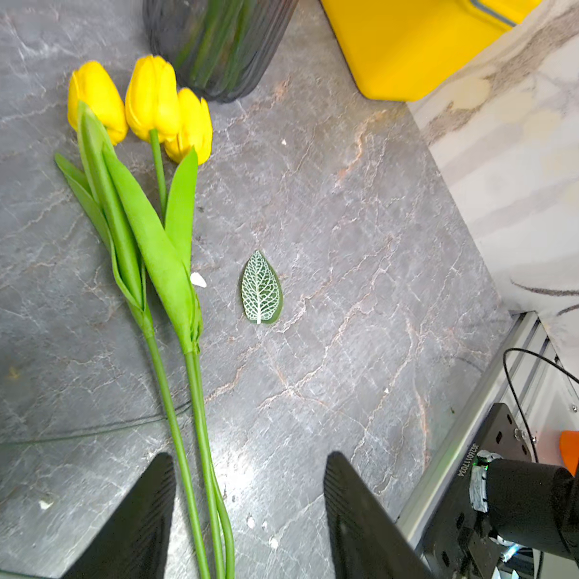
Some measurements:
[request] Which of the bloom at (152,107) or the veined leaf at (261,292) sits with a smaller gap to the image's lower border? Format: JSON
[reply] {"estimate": "the veined leaf"}
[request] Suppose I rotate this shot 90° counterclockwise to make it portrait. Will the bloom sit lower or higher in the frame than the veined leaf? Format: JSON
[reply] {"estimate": "lower"}
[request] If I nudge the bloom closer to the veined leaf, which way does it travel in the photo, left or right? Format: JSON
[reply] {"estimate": "right"}
